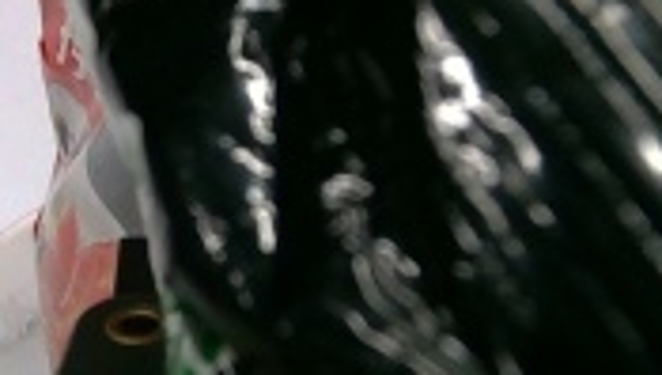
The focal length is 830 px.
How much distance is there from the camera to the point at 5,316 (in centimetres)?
27.0

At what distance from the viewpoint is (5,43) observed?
1.171 feet

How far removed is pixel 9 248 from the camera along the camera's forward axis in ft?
0.813

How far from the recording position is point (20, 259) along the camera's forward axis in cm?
25.7
